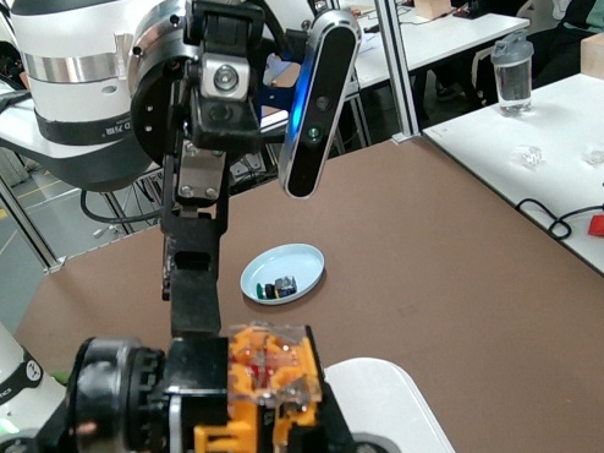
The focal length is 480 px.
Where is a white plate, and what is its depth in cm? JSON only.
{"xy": [300, 260], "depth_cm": 100.8}
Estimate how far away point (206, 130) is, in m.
0.203
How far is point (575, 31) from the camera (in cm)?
189.0
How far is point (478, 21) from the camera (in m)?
2.088
